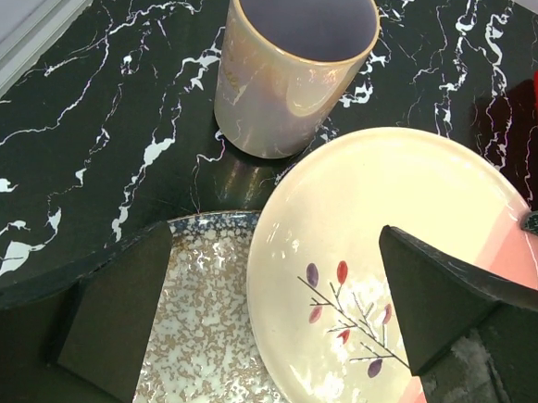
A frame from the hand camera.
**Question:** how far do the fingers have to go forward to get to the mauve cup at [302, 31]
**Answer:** 16.5 cm from the fingertips.

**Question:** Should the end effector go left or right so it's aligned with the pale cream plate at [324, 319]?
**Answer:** Right, as far as I can tell.

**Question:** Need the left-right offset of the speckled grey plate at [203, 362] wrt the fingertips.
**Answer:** Just about 4.5 cm left.

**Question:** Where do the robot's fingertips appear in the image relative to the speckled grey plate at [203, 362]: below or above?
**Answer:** In the image, the robot's fingertips are above the speckled grey plate at [203, 362].

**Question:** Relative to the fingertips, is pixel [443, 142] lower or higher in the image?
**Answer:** In the image, pixel [443, 142] appears higher than the fingertips.

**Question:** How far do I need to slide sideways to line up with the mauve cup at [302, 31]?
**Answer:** 1.5 cm right.

